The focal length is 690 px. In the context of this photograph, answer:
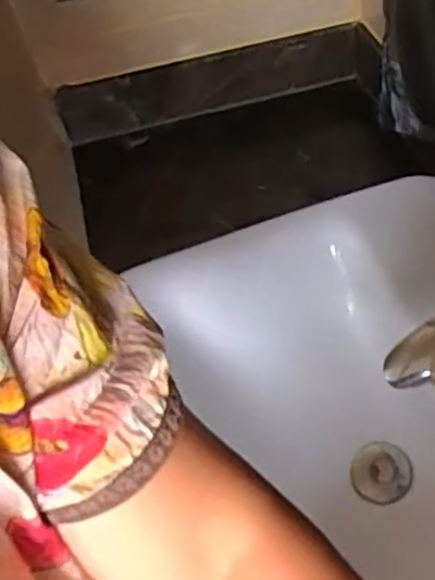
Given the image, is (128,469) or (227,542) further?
(227,542)

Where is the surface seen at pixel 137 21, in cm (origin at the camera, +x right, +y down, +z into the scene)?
(-12.4, -41.0, 102.7)

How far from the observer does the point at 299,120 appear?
1.103m

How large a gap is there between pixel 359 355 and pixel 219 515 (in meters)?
0.442

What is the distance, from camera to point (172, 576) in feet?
1.227

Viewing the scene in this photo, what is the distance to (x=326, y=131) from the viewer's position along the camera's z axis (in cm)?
109.1

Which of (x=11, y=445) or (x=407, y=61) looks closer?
(x=11, y=445)

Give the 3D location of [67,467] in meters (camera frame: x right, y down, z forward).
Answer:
(-0.056, 0.066, 0.289)

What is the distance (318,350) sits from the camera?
2.605 feet

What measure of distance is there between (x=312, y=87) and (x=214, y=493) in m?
0.888

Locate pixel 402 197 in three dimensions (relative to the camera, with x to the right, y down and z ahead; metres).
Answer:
(0.222, -0.110, 0.805)

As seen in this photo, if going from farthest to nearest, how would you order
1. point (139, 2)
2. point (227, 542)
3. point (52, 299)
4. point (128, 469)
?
point (139, 2) → point (227, 542) → point (128, 469) → point (52, 299)

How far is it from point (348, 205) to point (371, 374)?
201mm

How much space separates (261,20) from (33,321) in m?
0.912

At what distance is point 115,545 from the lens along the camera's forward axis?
37.3 centimetres

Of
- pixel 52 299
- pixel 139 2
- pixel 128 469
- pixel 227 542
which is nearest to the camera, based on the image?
pixel 52 299

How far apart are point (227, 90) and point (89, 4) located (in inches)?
10.18

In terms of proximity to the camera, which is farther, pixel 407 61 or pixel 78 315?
pixel 407 61

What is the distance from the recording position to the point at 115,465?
30.2cm

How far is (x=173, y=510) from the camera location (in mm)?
369

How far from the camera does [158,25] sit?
103.5 centimetres

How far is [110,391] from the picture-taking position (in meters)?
0.297

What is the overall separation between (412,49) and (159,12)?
0.413 m
